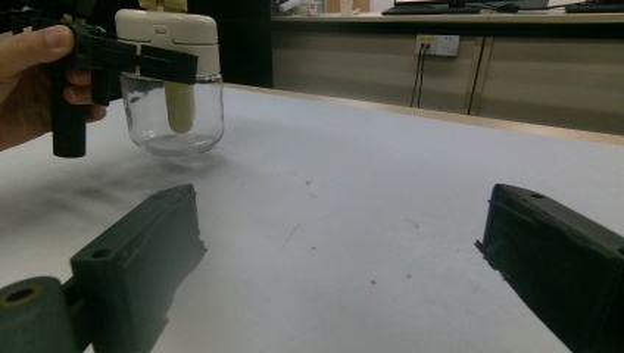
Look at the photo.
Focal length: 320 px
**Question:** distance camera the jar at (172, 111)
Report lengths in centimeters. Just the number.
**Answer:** 26.9

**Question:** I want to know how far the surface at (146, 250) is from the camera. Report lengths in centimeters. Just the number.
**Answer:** 6.8

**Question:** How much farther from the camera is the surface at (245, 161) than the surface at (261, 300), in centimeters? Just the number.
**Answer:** 15.6

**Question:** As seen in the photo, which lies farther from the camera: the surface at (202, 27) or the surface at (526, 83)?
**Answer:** surface at (526, 83)

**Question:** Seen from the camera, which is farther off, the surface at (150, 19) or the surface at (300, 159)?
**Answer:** surface at (300, 159)

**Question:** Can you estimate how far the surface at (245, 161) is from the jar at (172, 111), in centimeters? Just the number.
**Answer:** 9.0

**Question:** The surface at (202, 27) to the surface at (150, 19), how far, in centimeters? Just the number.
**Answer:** 3.8

